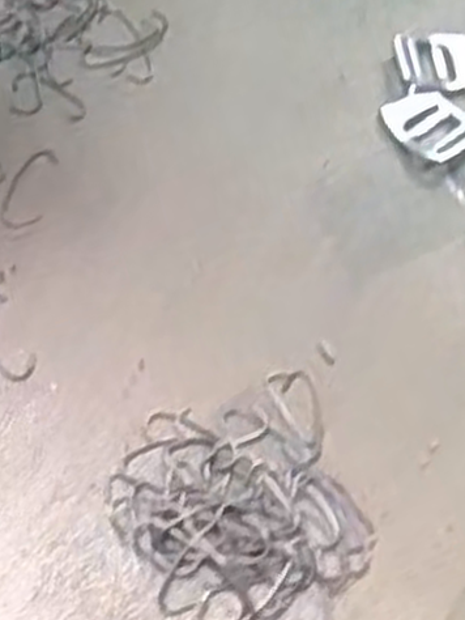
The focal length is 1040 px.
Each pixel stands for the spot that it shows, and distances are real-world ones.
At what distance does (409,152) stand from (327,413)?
117 mm

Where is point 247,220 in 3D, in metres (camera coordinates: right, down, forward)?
(0.006, -0.034, 0.396)

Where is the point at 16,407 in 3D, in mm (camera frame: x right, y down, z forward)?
(-74, 33, 359)

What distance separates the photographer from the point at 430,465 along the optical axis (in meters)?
0.359

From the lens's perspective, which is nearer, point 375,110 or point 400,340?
point 400,340

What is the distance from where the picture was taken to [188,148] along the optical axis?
1.350ft

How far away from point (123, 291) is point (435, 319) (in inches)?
4.48

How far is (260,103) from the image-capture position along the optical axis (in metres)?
0.423

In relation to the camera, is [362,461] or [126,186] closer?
[362,461]

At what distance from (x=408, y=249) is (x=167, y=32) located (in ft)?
0.463

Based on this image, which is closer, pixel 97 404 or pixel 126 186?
pixel 97 404

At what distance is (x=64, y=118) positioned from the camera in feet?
1.358

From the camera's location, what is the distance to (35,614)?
329 mm

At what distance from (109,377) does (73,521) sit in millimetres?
51

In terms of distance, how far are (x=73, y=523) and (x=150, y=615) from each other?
0.038m

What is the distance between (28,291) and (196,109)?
105mm

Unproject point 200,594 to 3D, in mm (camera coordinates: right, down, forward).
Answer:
(-10, 88, 334)

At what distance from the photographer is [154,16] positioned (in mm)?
436

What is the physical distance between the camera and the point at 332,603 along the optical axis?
0.336 m

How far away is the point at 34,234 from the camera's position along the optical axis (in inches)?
15.38

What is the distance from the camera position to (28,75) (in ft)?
1.383
